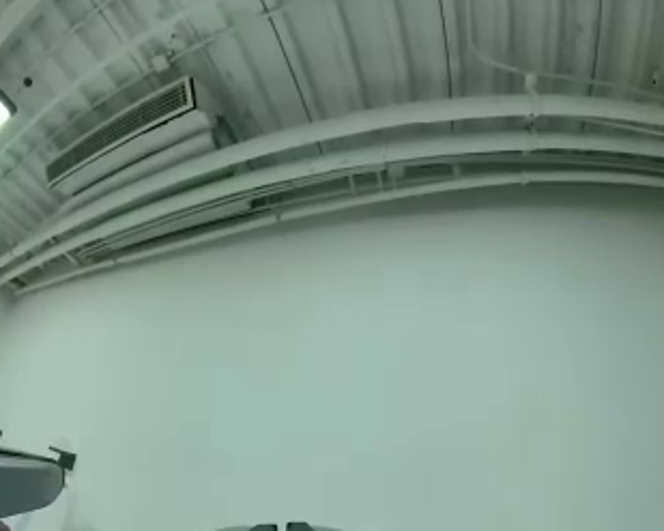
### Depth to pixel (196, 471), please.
1.0 m

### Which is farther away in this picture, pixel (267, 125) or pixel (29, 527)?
pixel (267, 125)

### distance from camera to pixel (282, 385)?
1.2 m

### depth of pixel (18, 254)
2.1 m

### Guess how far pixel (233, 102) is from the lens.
1.7 m

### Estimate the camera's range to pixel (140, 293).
1.9 m

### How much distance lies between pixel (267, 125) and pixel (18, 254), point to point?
2.3 m

